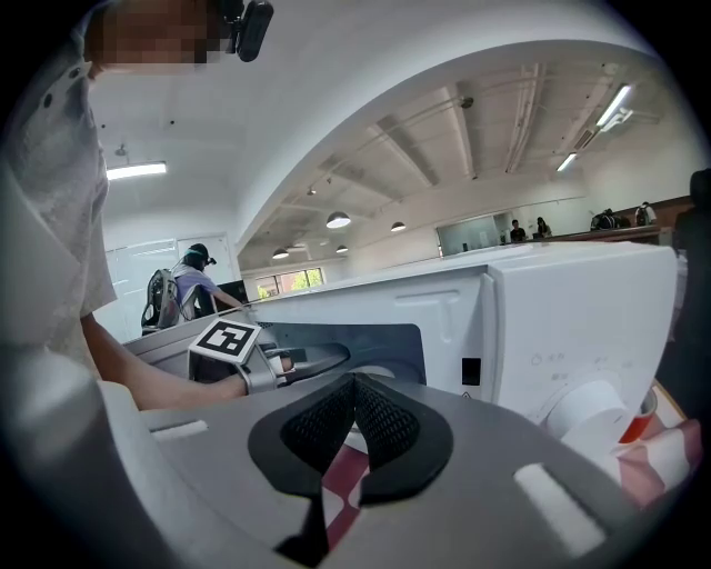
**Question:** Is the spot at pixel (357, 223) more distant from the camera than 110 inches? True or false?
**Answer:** true

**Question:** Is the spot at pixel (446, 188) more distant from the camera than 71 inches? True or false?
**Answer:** true

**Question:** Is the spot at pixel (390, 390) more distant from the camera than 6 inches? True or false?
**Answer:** false

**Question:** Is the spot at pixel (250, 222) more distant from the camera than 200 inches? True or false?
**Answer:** false

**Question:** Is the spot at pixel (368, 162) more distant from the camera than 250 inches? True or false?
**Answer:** false

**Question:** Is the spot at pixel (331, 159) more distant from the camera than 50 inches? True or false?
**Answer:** true

